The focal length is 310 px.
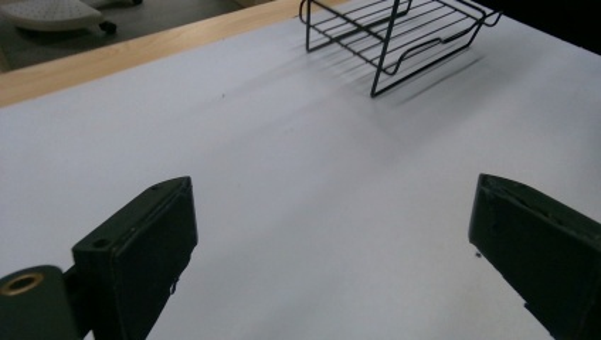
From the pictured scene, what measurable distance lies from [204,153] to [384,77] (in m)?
0.217

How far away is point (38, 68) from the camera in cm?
34.6

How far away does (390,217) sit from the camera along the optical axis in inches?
9.13

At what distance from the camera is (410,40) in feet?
1.324

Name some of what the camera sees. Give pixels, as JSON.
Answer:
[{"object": "wire rack", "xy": [396, 38]}]

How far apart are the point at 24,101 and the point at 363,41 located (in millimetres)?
384

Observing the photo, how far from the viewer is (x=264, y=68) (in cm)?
34.3

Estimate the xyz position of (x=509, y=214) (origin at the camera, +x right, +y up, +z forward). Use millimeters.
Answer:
(52, -11, 77)

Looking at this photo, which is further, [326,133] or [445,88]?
[445,88]

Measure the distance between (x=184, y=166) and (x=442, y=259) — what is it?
0.680 ft

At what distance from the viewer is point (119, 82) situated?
0.312 metres

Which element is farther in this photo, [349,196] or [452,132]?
[452,132]

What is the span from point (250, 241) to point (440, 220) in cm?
14.2

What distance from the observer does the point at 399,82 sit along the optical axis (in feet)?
1.115

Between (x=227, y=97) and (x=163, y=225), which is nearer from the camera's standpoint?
(x=163, y=225)

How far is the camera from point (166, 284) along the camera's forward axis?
7.5cm

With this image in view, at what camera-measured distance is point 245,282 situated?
7.68 inches

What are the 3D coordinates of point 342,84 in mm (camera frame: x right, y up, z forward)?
(45, 93, 333)
